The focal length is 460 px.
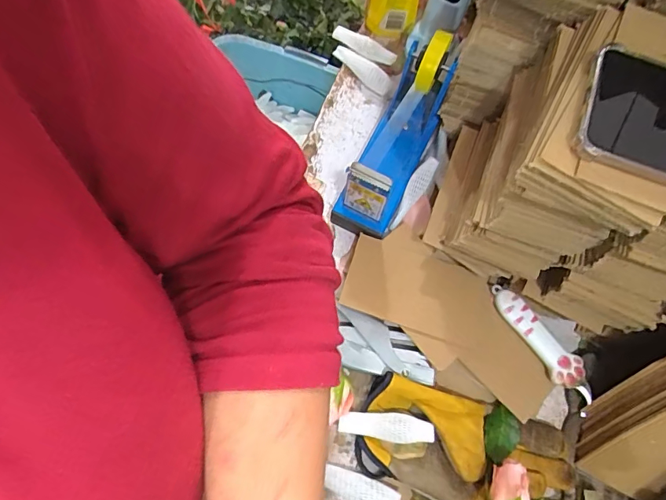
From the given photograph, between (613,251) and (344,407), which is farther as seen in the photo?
(344,407)

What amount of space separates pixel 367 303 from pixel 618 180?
0.840 ft

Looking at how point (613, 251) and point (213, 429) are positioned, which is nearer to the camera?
point (213, 429)

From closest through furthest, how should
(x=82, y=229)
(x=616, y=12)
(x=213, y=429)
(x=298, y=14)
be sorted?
(x=82, y=229)
(x=213, y=429)
(x=616, y=12)
(x=298, y=14)

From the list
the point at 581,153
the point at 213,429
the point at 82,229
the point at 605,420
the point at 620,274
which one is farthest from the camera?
the point at 605,420

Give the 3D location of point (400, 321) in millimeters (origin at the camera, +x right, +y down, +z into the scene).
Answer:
(68, 73, 464)

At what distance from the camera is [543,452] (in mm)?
442

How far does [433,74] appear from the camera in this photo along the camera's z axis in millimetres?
454

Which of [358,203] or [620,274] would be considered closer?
[620,274]

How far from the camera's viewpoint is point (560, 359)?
17.79 inches

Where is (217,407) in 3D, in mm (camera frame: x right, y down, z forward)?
(-50, 68, 198)

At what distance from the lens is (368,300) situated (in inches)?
18.42

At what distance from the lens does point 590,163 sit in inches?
10.89

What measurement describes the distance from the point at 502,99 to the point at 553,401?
0.315 meters

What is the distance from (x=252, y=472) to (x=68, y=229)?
11.4 centimetres

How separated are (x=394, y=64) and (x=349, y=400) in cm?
42.4

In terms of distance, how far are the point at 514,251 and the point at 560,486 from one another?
23.4 cm

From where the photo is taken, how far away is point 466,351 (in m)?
0.458

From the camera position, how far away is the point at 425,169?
1.638 ft

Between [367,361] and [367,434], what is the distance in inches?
2.66

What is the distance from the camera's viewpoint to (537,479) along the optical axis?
1.398 feet

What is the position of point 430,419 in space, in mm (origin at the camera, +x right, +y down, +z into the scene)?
(92, 160, 433)

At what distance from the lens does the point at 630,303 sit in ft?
1.267
